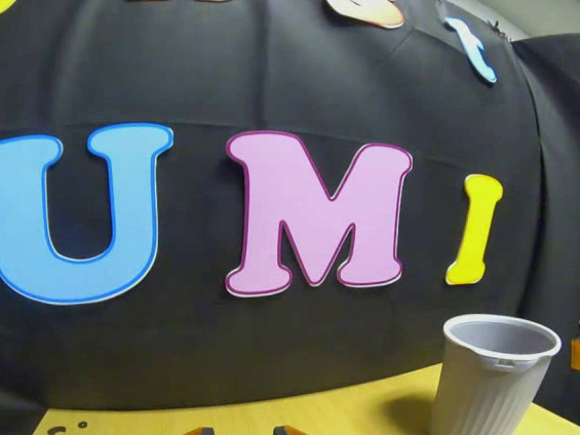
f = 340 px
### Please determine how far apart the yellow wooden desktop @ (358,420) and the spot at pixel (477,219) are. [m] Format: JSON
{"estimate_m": 0.579}

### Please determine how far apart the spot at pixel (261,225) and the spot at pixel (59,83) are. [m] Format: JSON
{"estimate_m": 0.406}

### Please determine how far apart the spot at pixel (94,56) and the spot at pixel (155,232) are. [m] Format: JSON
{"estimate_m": 0.333}

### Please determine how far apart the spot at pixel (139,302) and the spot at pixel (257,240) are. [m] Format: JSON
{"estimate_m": 0.218}

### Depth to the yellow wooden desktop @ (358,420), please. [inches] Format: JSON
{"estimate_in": 20.8}

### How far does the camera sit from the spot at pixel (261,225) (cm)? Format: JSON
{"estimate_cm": 51.1}

